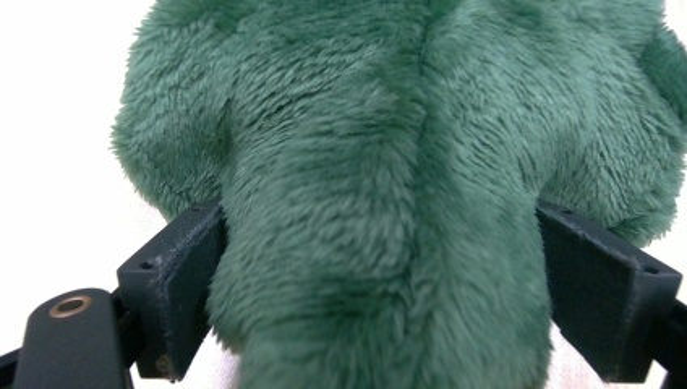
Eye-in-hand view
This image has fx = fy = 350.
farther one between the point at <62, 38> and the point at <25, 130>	the point at <62, 38>
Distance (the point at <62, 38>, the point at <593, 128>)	208 millimeters
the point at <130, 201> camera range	124 millimeters
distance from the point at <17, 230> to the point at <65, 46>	86 millimeters
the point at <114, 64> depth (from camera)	150 millimeters
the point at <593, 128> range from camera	92 millimeters
